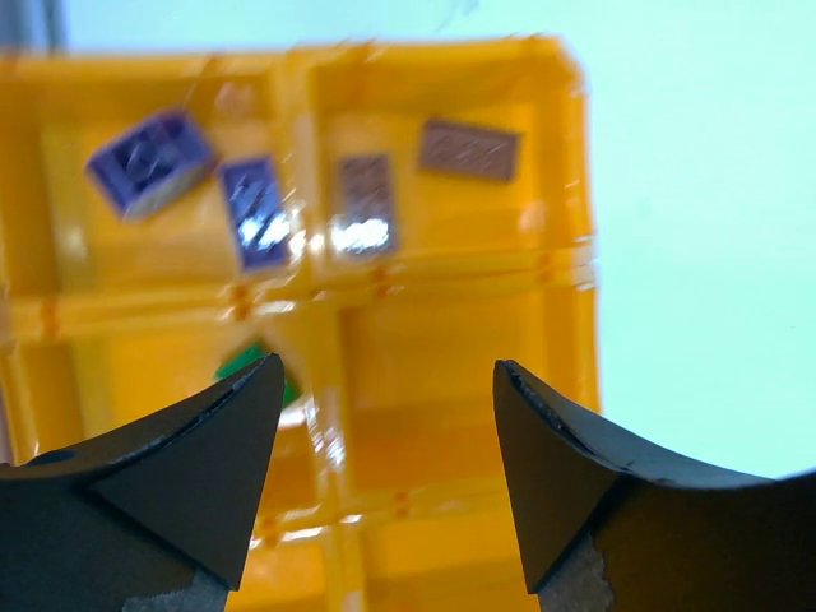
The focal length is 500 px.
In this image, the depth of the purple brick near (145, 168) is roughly 26.9 cm.
